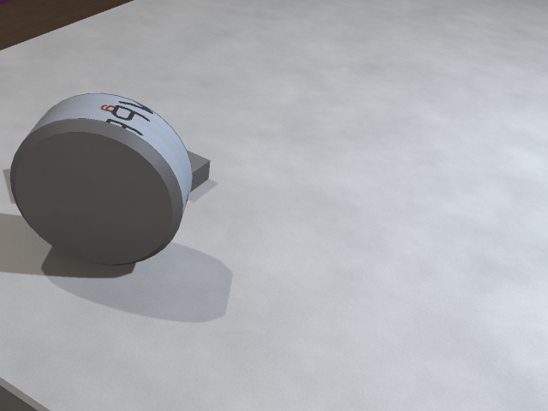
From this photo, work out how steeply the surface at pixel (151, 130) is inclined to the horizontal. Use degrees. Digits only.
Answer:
33
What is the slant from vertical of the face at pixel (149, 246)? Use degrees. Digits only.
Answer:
0
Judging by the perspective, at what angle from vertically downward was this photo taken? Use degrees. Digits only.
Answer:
54
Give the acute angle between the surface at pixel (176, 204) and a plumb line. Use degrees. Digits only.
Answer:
6
